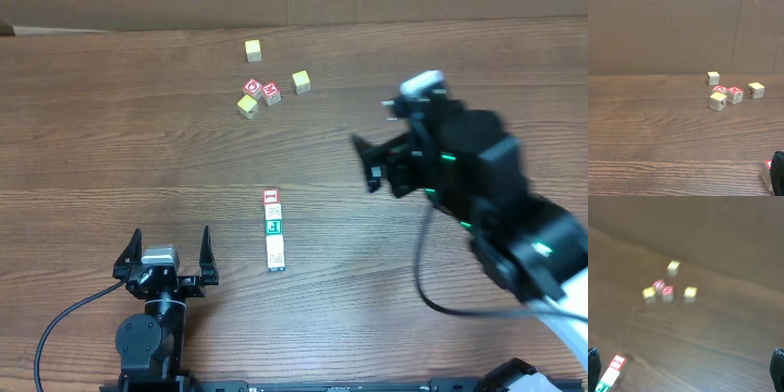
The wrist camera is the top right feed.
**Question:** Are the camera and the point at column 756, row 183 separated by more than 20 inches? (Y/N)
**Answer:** N

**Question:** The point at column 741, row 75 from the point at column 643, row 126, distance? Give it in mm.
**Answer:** Approx. 385 millimetres

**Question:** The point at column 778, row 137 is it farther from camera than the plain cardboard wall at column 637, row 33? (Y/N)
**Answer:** N

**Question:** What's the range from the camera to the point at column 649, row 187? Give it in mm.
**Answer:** Approx. 256 millimetres

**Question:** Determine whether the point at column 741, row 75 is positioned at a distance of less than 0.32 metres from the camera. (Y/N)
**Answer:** N

